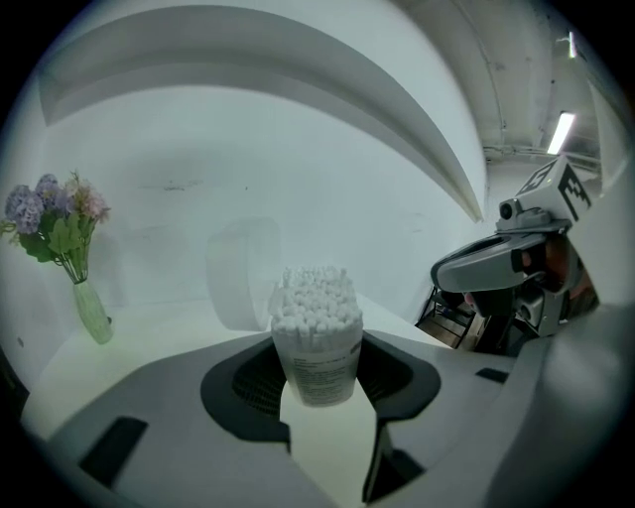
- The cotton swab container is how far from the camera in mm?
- 58 millimetres
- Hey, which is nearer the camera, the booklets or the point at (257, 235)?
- No booklets visible
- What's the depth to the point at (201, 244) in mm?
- 315 millimetres
